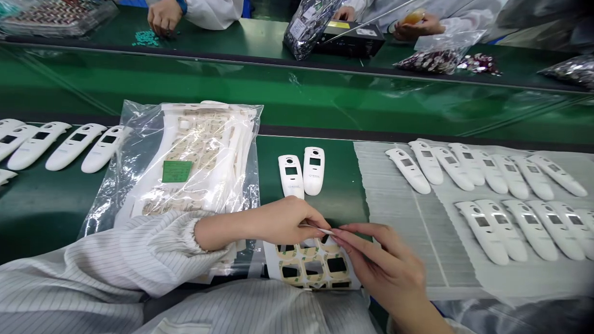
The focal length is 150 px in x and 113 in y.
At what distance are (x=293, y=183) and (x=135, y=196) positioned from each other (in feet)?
0.895

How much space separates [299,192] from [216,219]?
159mm

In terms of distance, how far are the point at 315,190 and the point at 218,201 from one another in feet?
0.583

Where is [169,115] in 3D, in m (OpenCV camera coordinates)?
(-0.251, -0.136, 0.258)

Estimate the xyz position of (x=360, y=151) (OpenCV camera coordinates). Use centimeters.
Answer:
(14.0, -4.8, 36.8)

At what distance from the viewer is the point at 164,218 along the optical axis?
159 millimetres

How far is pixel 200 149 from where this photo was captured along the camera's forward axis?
0.262 m

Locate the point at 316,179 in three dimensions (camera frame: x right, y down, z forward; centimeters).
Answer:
(3.5, 3.2, 30.4)

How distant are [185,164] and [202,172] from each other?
0.037 meters

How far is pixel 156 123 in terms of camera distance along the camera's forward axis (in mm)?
277

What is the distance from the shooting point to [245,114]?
31.0cm

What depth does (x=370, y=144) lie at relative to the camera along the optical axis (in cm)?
38.9

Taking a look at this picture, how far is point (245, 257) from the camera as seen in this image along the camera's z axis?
0.234m

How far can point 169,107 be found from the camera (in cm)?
24.3

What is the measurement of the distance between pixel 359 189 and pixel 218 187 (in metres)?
0.278

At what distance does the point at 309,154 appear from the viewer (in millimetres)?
325

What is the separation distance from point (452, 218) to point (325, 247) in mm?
279

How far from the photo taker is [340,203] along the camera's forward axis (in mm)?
315
